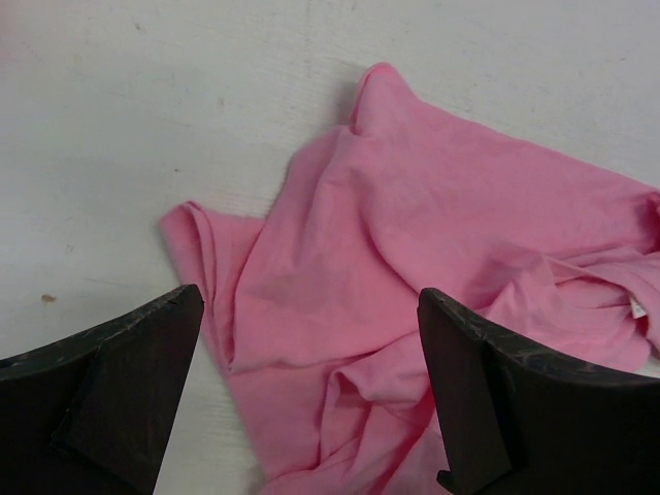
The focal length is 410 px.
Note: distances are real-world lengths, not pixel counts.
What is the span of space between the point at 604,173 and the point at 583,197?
3.3 cm

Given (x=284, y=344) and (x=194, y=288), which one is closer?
(x=194, y=288)

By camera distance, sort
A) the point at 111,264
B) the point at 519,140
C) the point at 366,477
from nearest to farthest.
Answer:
the point at 111,264, the point at 366,477, the point at 519,140

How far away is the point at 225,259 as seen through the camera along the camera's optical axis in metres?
0.24

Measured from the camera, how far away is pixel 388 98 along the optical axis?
0.26m

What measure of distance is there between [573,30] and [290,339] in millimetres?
353

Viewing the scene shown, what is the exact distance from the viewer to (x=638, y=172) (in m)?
0.36

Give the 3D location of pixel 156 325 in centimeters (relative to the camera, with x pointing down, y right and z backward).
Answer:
(2.1, -4.7, -11.3)

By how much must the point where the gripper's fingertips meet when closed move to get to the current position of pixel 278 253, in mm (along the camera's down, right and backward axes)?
(-16, -22, -105)

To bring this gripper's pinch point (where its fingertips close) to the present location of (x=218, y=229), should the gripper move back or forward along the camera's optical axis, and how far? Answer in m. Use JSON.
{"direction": "forward", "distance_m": 0.085}

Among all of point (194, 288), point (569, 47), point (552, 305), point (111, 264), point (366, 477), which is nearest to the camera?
point (194, 288)

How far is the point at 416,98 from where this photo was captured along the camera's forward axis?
0.29 metres

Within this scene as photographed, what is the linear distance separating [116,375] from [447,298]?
9.6cm

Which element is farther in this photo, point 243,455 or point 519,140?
point 519,140

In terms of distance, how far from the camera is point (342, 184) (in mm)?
239

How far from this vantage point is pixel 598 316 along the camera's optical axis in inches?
11.73

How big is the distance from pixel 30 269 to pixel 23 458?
194mm

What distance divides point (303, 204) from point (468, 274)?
136 millimetres

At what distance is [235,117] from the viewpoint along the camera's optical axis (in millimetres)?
259

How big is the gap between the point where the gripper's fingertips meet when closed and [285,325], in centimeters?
11.3

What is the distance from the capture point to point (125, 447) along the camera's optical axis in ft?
0.32

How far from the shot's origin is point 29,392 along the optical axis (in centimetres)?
6.5

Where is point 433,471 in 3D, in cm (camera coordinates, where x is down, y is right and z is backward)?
(14.2, 7.2, -25.9)

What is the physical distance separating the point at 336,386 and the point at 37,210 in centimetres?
20.7

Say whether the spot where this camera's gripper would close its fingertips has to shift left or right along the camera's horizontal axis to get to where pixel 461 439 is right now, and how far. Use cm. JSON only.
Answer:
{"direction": "right", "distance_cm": 4.1}

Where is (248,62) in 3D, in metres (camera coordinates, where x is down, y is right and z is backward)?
(-0.123, -0.048, -0.263)
